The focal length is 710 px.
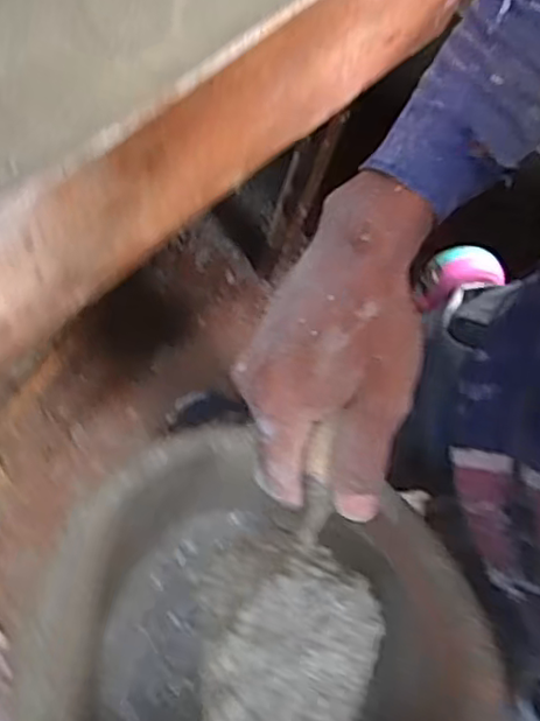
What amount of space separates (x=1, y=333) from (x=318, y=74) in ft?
1.24

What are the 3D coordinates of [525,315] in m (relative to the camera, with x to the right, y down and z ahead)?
(0.171, -0.036, 0.530)

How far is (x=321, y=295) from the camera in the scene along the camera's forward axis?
13.99 inches

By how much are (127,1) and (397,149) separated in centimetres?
43.6

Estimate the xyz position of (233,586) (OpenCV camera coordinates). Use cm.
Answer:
(-2.2, 11.2, 40.0)

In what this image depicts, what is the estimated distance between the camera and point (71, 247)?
542 millimetres

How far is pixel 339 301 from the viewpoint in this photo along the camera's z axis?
35.2cm

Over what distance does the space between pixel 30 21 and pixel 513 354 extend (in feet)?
1.63

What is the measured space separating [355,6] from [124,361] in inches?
35.76

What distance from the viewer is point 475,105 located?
1.114 feet

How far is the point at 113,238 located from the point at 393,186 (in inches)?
12.55

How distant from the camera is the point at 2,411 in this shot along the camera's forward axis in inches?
49.90

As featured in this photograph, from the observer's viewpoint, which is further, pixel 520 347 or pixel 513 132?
pixel 520 347

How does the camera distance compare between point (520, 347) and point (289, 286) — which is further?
point (520, 347)

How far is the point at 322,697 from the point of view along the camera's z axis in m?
0.38

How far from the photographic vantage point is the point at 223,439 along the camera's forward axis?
1.662 ft

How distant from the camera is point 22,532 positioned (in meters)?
1.31

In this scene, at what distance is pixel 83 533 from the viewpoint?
0.44 metres

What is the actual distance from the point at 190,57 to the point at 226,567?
1.495 feet

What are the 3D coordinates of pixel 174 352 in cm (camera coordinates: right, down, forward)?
(-19.2, -2.0, 140.7)
